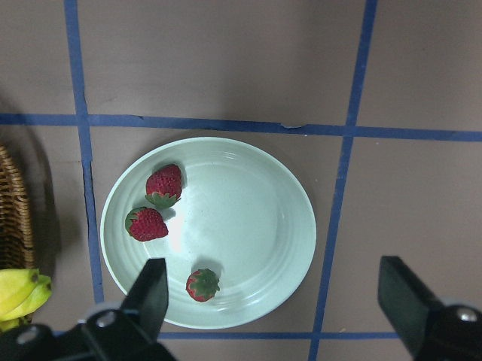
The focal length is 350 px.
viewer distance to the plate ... 13 inches
